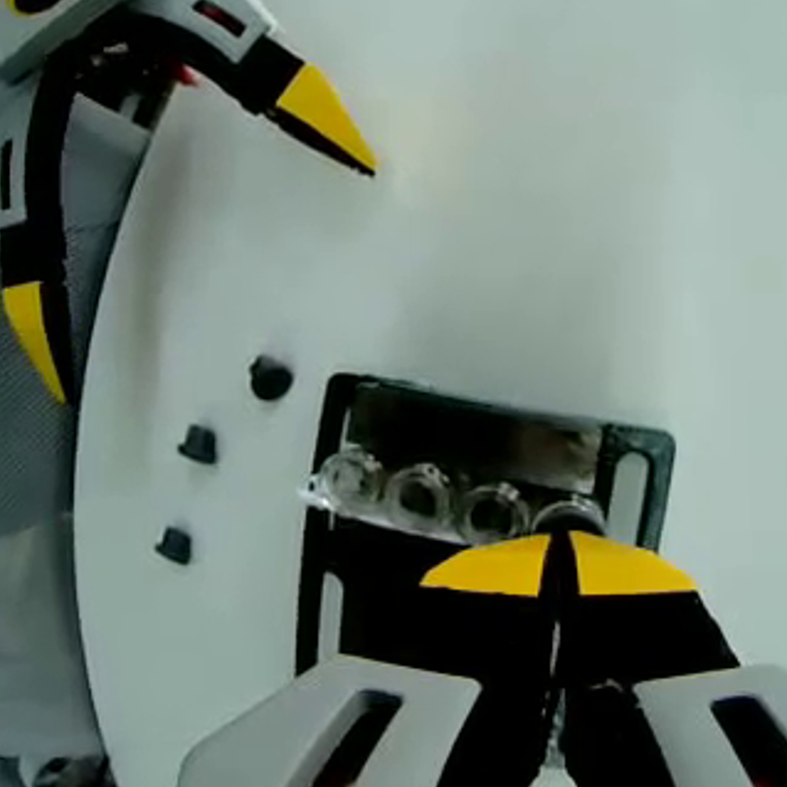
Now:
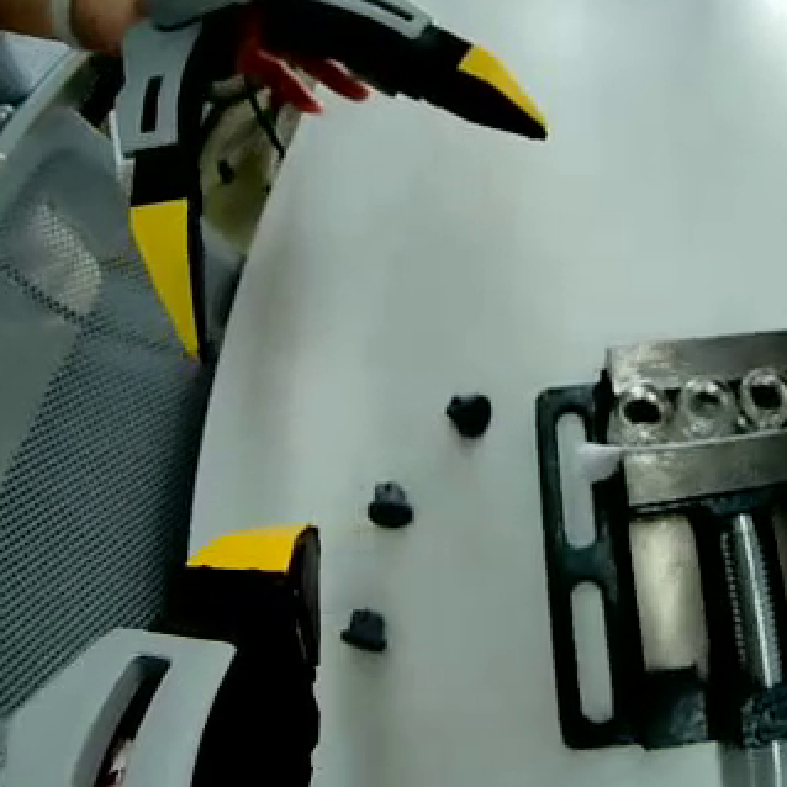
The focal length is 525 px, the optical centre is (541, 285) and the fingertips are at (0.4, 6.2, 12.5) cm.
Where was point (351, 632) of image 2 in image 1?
[163, 546]
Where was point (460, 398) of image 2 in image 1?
[262, 361]
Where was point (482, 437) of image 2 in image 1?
[278, 402]
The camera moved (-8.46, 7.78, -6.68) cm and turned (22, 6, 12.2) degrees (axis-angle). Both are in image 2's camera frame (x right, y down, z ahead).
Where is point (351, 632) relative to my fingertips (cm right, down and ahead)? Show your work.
Match in image 1: (163, 546)
Lens distortion: too large to triangulate
Depth by eye ≈ 15.8 cm
Right of the camera ≈ -7.2 cm
Down from the camera ≈ 13.2 cm
From the fingertips = (right, down, depth) - fingertips = (-7.2, 13.2, 15.8) - (0.4, 6.2, 12.5) = (-7.6, 7.0, 3.3) cm
Between the fingers? no
